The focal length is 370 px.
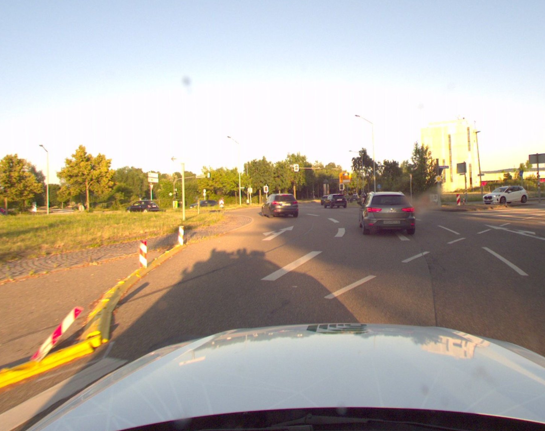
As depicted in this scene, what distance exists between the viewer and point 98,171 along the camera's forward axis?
59787 millimetres

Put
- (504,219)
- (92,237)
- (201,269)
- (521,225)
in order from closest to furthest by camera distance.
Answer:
(201,269)
(92,237)
(521,225)
(504,219)

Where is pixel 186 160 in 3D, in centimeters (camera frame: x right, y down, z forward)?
(-383, -256, 1787)

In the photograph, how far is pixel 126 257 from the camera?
30.7ft

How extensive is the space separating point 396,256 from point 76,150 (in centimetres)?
6373

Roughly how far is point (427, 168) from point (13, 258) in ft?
142

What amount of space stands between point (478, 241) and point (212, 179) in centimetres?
7116

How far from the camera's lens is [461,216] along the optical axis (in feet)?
58.8

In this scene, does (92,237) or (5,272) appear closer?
(5,272)

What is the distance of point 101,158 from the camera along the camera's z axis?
2470 inches

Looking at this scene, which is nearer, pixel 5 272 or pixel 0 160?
pixel 5 272

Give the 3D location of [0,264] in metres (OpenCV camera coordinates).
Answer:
(-5.42, 0.94, 8.63)

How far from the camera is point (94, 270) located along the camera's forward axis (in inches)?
313

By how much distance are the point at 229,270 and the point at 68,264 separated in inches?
135

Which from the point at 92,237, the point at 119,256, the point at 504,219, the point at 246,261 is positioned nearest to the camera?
the point at 246,261

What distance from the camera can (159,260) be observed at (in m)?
8.45

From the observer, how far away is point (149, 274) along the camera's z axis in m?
7.40

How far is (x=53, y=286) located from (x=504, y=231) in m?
12.0

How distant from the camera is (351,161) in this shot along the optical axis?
73.6 meters

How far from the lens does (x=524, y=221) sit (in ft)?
45.7

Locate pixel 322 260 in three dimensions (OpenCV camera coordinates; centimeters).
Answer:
(111, 92, 775)

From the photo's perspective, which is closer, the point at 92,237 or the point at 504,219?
the point at 92,237

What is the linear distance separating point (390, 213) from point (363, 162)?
6554cm
